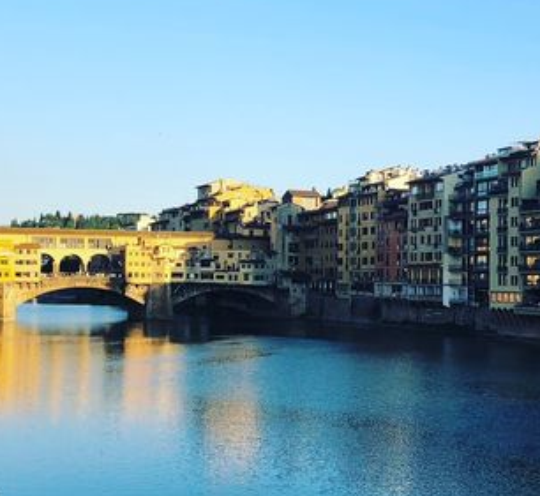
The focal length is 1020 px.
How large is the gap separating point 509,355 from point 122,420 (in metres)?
38.2

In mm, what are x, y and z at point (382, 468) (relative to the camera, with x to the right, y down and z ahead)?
(3951, 7821, 36307)

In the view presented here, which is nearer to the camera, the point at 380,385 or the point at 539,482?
the point at 539,482

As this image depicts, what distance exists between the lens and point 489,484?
33.9 metres

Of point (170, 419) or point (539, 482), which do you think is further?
point (170, 419)

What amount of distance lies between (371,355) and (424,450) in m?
38.6

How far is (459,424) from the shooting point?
1795 inches

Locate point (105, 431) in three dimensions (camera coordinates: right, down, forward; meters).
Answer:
(-7.12, 7.93, 43.58)

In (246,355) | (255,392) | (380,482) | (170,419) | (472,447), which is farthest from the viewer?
(246,355)

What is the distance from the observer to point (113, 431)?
43.7 metres

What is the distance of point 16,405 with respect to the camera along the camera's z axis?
50.5 meters

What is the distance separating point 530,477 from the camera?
35.0 m

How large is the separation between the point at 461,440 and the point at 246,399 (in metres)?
14.9

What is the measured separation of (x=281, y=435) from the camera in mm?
43451

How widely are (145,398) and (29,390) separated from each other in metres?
6.90

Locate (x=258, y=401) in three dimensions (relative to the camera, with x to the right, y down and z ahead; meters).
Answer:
(-0.61, 8.04, 53.31)

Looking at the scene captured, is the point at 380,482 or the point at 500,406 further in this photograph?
the point at 500,406

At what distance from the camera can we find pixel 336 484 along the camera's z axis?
3388 centimetres

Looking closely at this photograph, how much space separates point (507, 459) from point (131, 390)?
25.3 m

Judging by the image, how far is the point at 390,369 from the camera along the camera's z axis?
68.0m

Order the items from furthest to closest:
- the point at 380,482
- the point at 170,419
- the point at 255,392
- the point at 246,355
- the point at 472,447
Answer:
the point at 246,355, the point at 255,392, the point at 170,419, the point at 472,447, the point at 380,482

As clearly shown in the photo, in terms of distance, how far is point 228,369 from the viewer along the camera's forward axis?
68.8m

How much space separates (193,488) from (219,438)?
370 inches
